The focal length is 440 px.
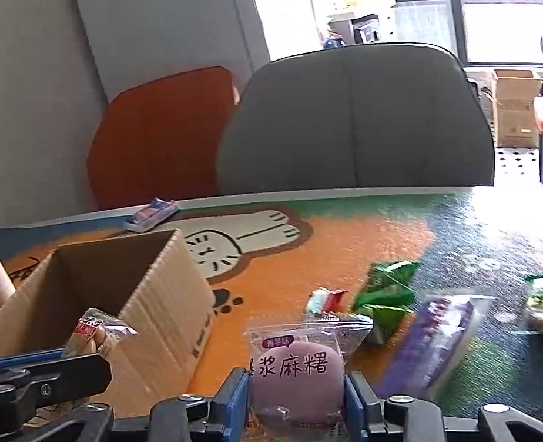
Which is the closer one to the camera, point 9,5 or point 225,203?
point 225,203

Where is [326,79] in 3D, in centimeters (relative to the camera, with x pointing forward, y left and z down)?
(75.4, -9.4, -25.3)

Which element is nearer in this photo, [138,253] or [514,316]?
[514,316]

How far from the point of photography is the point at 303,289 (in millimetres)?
417

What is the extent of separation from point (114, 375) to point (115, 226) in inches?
18.47

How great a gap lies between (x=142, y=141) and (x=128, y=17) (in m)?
0.356

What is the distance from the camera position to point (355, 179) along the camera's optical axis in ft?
2.531

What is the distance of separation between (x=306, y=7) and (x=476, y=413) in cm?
125.8

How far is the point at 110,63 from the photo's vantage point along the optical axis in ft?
3.753

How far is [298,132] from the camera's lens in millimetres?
775

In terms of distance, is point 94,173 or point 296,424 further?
point 94,173

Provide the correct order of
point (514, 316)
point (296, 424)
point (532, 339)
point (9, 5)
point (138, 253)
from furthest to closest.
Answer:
point (9, 5), point (138, 253), point (514, 316), point (532, 339), point (296, 424)

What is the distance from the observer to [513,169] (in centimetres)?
208.0

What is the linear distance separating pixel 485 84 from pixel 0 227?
113.88 inches

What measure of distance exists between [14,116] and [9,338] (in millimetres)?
851

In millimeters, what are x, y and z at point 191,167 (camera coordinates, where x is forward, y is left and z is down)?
(1035, 190, -129)

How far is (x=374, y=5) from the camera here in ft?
7.536

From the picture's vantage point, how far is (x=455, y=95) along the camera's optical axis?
630 mm

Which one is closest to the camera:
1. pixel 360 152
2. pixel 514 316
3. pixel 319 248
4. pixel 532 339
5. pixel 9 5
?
pixel 532 339

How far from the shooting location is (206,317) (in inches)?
14.52

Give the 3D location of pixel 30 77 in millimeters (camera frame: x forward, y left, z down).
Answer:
(998, 638, -395)

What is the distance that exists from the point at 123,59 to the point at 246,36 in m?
0.373

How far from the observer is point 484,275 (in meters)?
0.369
